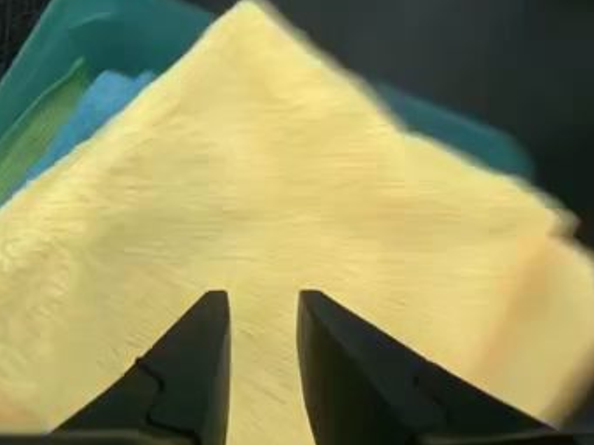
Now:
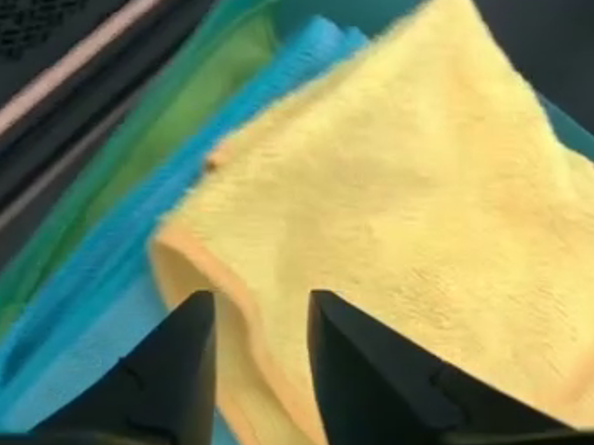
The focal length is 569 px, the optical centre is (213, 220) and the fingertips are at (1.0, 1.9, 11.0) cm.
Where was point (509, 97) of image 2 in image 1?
[327, 98]
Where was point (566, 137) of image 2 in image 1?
[413, 125]
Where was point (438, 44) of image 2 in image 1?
[230, 64]
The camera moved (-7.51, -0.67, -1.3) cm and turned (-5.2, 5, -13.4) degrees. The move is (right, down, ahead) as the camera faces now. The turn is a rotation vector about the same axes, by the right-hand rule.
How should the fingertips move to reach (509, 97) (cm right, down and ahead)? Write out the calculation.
Match in image 1: (327, 98)
Lens distortion: small
Without the rotation = (327, 98) rotated by (5.2, -5, 13.4) degrees = (310, 70)
Disparity in x = 310 - 509 = -199 px
Pixels from centre = 310 - 213 = 97 px
Depth = (focal length * move right - pixels from centre * move ahead) / disparity = (569 * (-7.51) - 97 * (-1.3)) / (-199) = (-4273.19 - (-126.1)) / (-199) = -4147.09 / (-199) = 20.8 cm
Right of the camera = (x - centre x) * depth / focal length = (509 - 213) * 20.8 / 569 = 10.8 cm
Down from the camera = (y - centre y) * depth / focal length = (97 - 220) * 20.8 / 569 = -4.5 cm
From the fingertips = (right, down, depth) - fingertips = (10.8, -4.5, 20.8) - (1.0, 1.9, 11.0) = (9.8, -6.4, 9.8) cm
Would closing now pinch that exact spot? no
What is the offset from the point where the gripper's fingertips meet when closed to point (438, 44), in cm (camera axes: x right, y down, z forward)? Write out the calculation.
Match in image 1: (230, 64)
Lens distortion: small
Without the rotation = (230, 64) rotated by (5.2, -5, 13.4) degrees = (223, 10)
Disparity in x = 223 - 438 = -215 px
Pixels from centre = 223 - 213 = 10 px
Depth = (focal length * move right - pixels from centre * move ahead) / disparity = (569 * (-7.51) - 10 * (-1.3)) / (-215) = (-4273.19 - (-13)) / (-215) = -4260.19 / (-215) = 19.8 cm
Right of the camera = (x - centre x) * depth / focal length = (438 - 213) * 19.8 / 569 = 7.8 cm
Down from the camera = (y - centre y) * depth / focal length = (44 - 220) * 19.8 / 569 = -6.1 cm
From the fingertips = (right, down, depth) - fingertips = (7.8, -6.1, 19.8) - (1.0, 1.9, 11.0) = (6.8, -8.0, 8.8) cm
Would closing now pinch that exact spot? no
